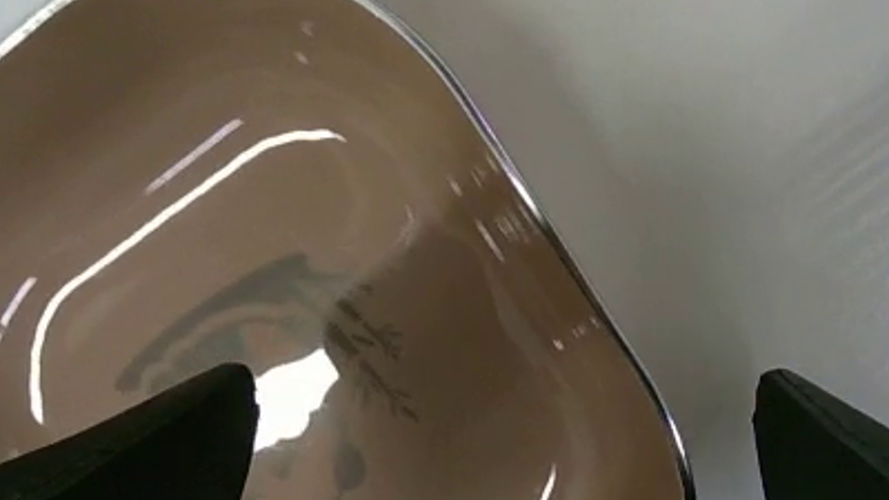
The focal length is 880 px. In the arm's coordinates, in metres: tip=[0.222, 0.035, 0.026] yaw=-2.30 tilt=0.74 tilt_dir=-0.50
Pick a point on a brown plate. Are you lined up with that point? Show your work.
Brown plate: pixel (405, 307)
Where the gripper would land if lowered vertically: (522, 366)
Error right in the picture: about -0.023 m
Error up in the picture: about 0.010 m
Picture right, in the arm's axes = (cos(yaw), sin(yaw)) = (cos(-2.30), sin(-2.30)) = (-0.666, -0.746)
Picture up, in the arm's axes = (-sin(yaw), cos(yaw)) = (0.746, -0.666)
Move = error right * picture right + error up * picture up = -0.023 * (-0.666, -0.746) + 0.010 * (0.746, -0.666) = (0.023, 0.010) m
New position = tip + move = (0.222, 0.035) + (0.023, 0.010) = (0.245, 0.045) m
Distance to move = sqrt(0.023^2 + 0.010^2) = 0.025 m
Lined up (within 0.02 m)? 0.025 >= 0.02, so no
